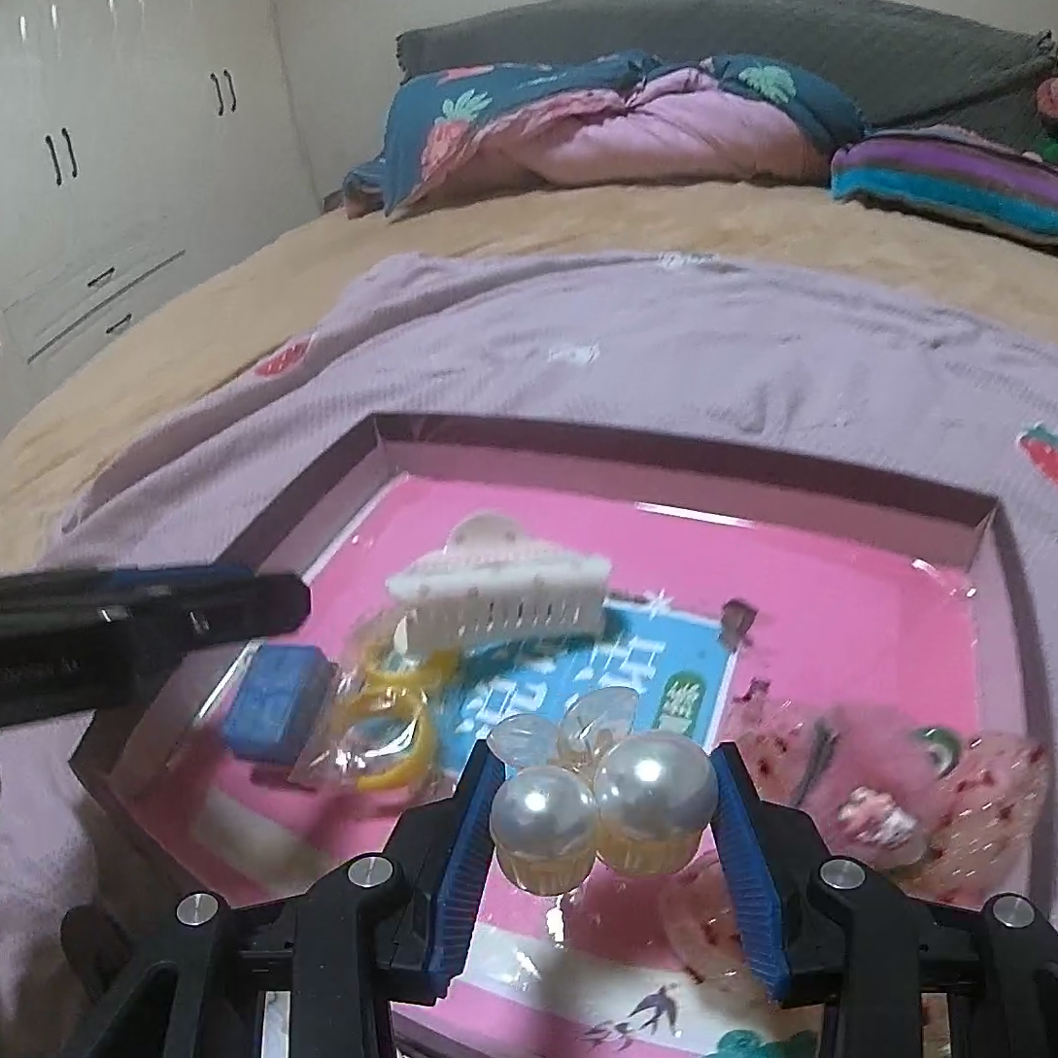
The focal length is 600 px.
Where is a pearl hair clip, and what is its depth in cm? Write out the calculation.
Location: (601, 809)
Edges: (491, 808), (712, 767)
Span in the image = √((712 − 491)² + (808 − 767)²) = 225 px
Physical span ≈ 4.0 cm
Distance = focal length × physical span / span in the image = 600 × 4.0 / 225 = 10.7 cm
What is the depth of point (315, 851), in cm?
16.7
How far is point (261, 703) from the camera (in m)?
0.18
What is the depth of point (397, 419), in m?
0.28
